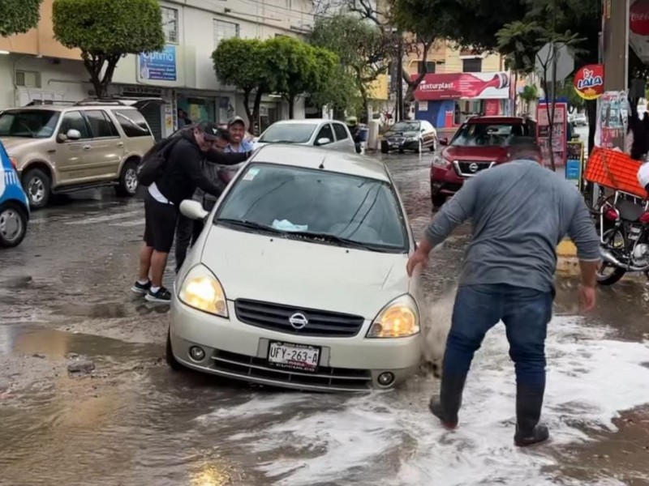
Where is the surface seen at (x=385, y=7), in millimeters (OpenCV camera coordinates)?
(3077, -11840, 39312)

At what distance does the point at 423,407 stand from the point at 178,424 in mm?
1541

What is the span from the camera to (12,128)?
15109 millimetres

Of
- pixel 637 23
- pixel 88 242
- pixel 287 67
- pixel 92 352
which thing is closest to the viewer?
pixel 92 352

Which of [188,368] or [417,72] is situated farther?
[417,72]

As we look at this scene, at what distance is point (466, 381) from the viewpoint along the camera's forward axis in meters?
5.52

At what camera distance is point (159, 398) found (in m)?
5.07

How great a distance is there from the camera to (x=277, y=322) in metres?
4.87

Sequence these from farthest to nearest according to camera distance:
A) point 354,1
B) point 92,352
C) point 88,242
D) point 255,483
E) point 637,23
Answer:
point 354,1 > point 637,23 > point 88,242 > point 92,352 > point 255,483

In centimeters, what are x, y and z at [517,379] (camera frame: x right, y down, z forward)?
(108, 76, 436)

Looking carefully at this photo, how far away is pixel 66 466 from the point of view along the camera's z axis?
4.07 metres

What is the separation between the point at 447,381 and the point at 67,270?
6.01 meters

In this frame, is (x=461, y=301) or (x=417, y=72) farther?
(x=417, y=72)

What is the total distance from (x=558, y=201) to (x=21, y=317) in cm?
501

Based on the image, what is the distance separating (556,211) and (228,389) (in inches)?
95.5

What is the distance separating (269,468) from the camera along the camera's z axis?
409 cm

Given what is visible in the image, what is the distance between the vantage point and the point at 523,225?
424 centimetres

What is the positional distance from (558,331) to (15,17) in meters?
14.6

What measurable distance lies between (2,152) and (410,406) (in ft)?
22.2

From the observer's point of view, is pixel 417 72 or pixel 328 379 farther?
pixel 417 72

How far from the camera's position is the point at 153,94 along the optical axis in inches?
1108

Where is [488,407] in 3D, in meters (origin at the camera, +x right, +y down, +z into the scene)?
(1.06, 1.06, 5.05)

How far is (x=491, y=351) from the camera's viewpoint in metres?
6.26
